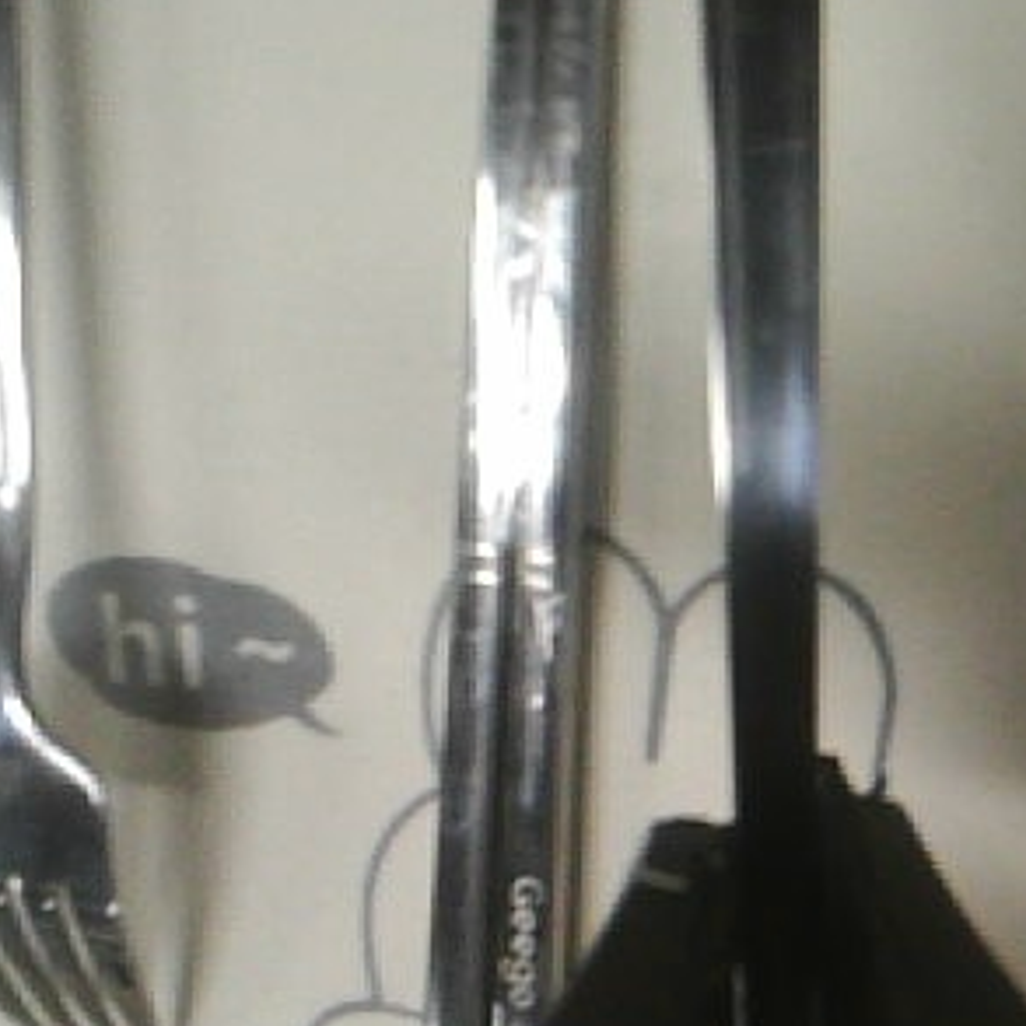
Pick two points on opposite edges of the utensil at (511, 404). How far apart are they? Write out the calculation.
Real span ≈ 1.2 cm
Opposite edges: (465, 402), (591, 409)
Apparent span = √((591 - 465)² + (409 - 402)²) = 126 px
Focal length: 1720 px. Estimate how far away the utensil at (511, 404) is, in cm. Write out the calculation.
Distance from the camera = focal length × real span / apparent span = 1720 × 1.2 / 126 = 16.4 cm
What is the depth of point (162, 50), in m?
0.165
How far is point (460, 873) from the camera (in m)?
0.175
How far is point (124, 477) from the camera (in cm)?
17.6
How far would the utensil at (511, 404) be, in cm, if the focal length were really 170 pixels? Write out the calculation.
Distance from the camera = focal length × real span / apparent span = 170 × 1.2 / 126 = 1.6 cm
